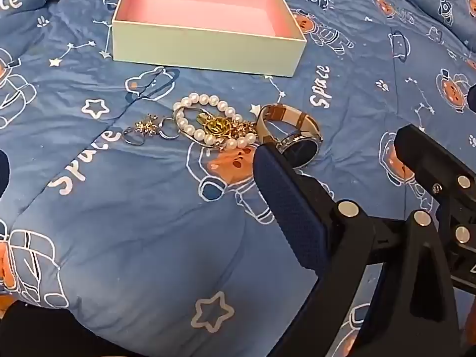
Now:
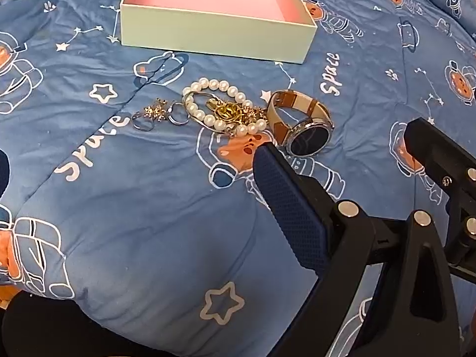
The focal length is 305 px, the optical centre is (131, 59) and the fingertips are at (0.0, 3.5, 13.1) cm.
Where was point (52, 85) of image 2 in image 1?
[45, 100]
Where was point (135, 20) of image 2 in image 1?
[127, 36]
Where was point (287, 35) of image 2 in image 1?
[277, 49]
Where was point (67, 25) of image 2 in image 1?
[59, 40]
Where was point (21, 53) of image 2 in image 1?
[15, 68]
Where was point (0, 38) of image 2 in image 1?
out of view
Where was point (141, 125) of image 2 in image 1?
[132, 140]
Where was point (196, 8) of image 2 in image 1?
[186, 24]
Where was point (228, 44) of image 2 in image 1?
[219, 59]
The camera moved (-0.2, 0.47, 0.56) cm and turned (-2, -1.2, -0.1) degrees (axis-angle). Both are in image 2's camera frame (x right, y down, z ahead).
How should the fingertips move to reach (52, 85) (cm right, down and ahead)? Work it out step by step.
Same point in image 1: (45, 100)
Lens distortion: small
Corrected for the turn = (45, 100) rotated by (2, 1.2, 0.1) degrees = (52, 89)
Shift in y = 89 - 85 = 4 px, too small to triangulate
Estimated depth: about 25.4 cm
Right of the camera: about -6.8 cm
Down from the camera: about 2.2 cm
From the fingertips = (right, down, depth) - fingertips = (-6.8, 2.2, 25.4) - (0.0, 3.5, 13.1) = (-6.8, -1.3, 12.3) cm
Between the fingers? no
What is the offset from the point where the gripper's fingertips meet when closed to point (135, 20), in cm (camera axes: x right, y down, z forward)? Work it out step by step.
Same point in image 1: (127, 36)
Lens distortion: small
Corrected for the turn = (127, 36) rotated by (2, 1.2, 0.1) degrees = (133, 25)
Shift in y = 25 - 20 = 5 px, too small to triangulate
Estimated depth: about 28.9 cm
Right of the camera = (x - centre x) * depth / focal length = (135 - 131) * 28.9 / 305 = 0.4 cm
Down from the camera = (y - centre y) * depth / focal length = (20 - 59) * 28.9 / 305 = -3.7 cm
From the fingertips = (right, down, depth) - fingertips = (0.4, -3.7, 28.9) - (0.0, 3.5, 13.1) = (0.4, -7.2, 15.8) cm
Between the fingers? no
